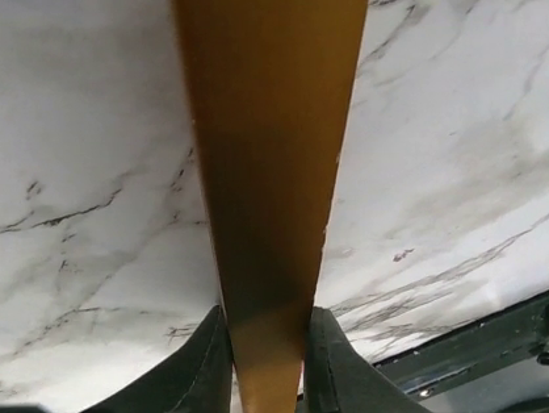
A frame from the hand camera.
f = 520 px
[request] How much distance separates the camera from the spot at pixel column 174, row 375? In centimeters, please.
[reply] 9.0 centimeters
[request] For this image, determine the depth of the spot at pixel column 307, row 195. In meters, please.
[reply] 0.086 meters
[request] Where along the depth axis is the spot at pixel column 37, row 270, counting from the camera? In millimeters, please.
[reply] 110 millimeters
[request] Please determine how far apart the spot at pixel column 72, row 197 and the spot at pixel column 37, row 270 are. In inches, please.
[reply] 1.0 inches
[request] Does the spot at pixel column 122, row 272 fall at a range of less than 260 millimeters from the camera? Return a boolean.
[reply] true
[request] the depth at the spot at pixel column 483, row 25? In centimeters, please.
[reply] 8.9 centimeters
